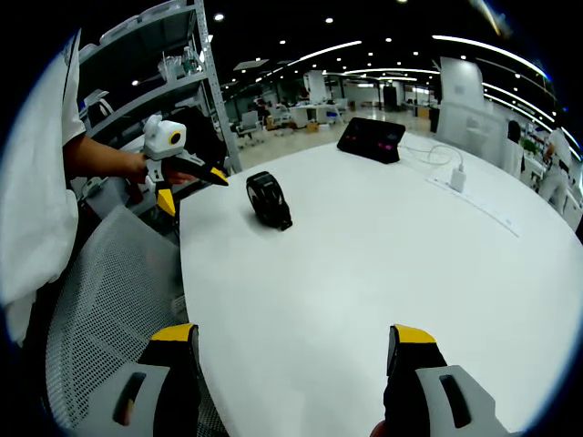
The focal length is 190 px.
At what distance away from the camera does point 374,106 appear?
14.749 ft

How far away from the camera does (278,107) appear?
4424 mm

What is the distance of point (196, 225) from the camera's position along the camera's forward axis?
0.395 metres

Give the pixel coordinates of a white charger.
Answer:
(457,177)

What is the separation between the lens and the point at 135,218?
0.903 feet

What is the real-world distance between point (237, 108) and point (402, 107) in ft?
15.618

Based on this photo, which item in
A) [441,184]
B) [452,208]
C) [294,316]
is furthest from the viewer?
[441,184]

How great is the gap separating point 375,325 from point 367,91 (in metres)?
6.284

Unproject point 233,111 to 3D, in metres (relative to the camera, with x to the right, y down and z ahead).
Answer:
(-1.745, -3.461, 4.582)

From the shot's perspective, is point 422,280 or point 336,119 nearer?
point 422,280

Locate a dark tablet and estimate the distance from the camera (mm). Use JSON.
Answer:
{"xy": [373, 138], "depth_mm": 528}

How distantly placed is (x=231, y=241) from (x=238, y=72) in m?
6.095

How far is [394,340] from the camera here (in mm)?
86

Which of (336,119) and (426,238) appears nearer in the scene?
(426,238)

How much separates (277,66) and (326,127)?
9.284 feet

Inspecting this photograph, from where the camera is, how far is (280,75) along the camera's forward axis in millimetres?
4310

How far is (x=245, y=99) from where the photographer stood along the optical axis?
14.833 feet

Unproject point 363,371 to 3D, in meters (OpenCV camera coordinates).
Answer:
(0.067, 0.135, 0.141)

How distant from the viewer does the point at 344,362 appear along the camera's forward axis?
153 mm
